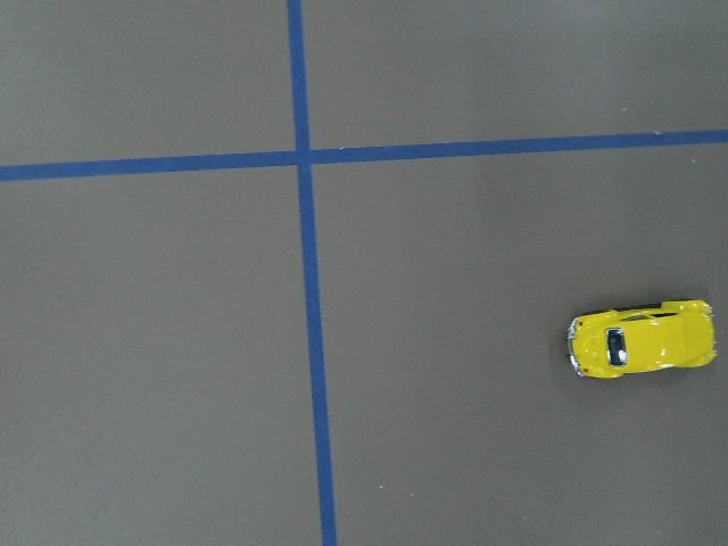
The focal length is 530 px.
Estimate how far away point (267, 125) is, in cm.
36.3
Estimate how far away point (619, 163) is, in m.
0.39
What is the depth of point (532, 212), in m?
0.38
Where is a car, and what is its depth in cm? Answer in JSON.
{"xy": [618, 341], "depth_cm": 35.4}
